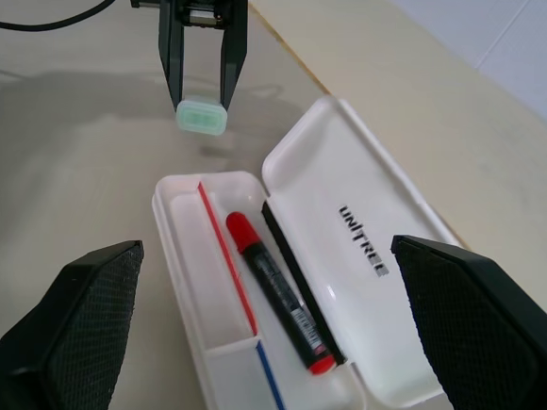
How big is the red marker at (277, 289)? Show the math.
True span ≈ 12.5 cm
Endpoints: (233, 213), (325, 371)
Span in pixels = √((325 − 233)² + (371 − 213)²) = 183 px
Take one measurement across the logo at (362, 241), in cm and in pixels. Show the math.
True span ≈ 5.1 cm
Endpoints: (344, 207), (381, 275)
Span in pixels = √((381 − 344)² + (275 − 207)²) = 77 px
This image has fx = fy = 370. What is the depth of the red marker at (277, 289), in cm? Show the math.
Distance = focal length × true span / span in pixels = 370 × 12.5 / 183 = 25.3 cm
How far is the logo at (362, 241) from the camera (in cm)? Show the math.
Distance = focal length × true span / span in pixels = 370 × 5.1 / 77 = 24.5 cm
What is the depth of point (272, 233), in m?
0.286
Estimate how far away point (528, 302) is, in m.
0.064
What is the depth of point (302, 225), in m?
0.276
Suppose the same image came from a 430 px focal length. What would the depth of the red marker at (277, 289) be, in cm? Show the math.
Distance = focal length × true span / span in pixels = 430 × 12.5 / 183 = 29.4 cm
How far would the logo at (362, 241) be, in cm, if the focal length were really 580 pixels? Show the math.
Distance = focal length × true span / span in pixels = 580 × 5.1 / 77 = 38.4 cm
